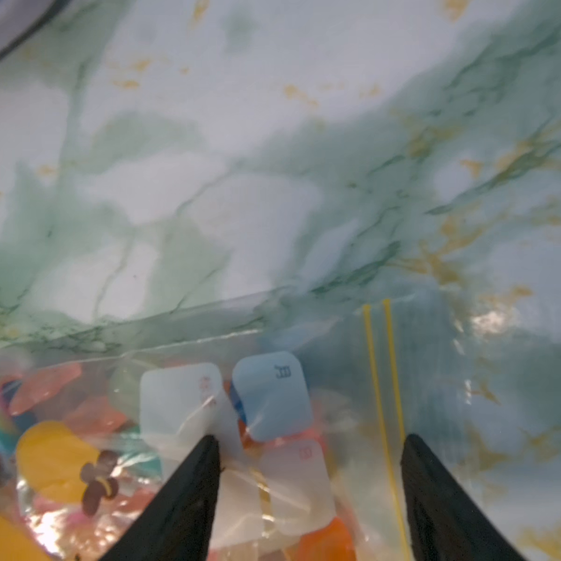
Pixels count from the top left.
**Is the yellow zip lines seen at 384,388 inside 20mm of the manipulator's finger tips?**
No

